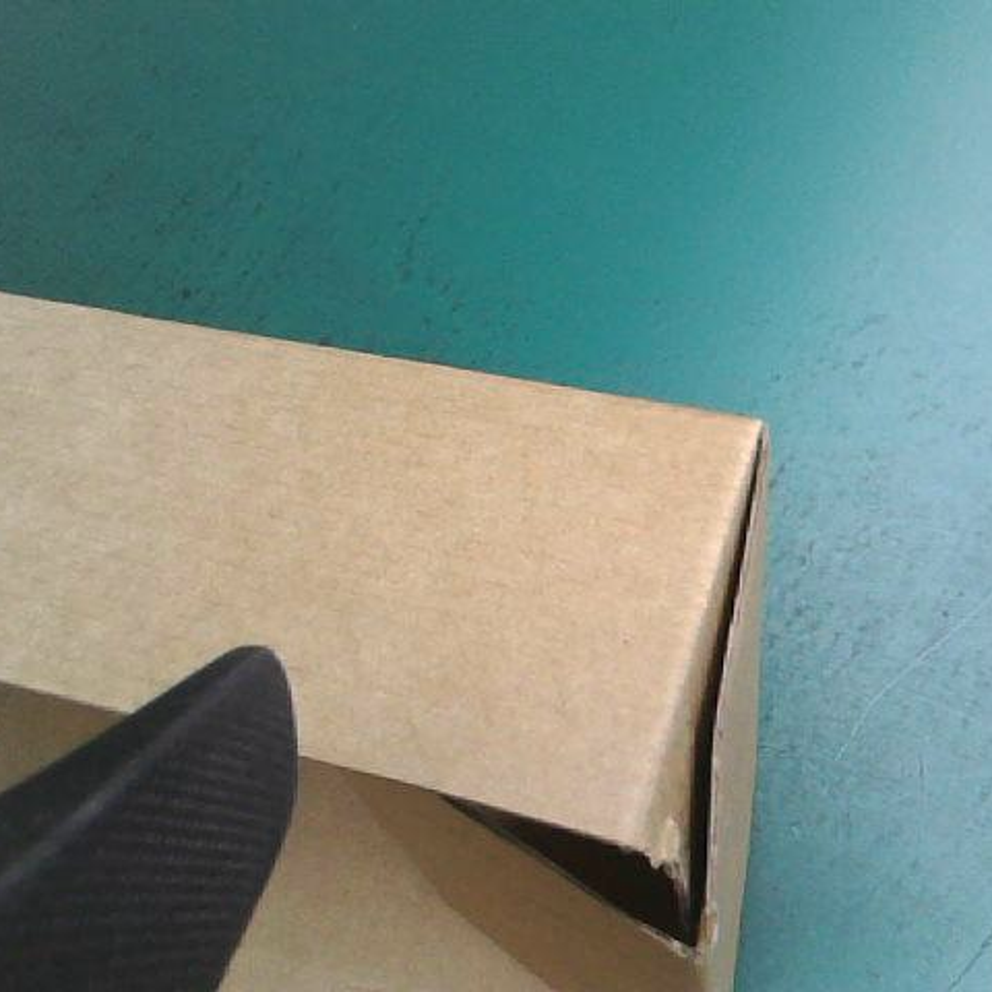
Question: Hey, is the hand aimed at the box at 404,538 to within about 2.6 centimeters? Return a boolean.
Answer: false

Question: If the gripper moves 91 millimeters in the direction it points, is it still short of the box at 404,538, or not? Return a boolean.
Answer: false

